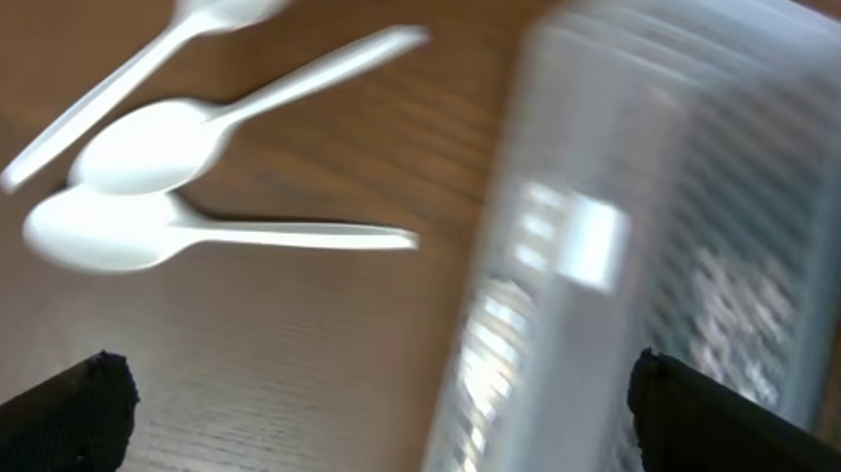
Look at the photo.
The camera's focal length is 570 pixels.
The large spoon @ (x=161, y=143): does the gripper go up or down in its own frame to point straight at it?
down
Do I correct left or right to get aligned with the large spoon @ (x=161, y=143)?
left
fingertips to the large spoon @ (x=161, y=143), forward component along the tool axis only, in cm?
17
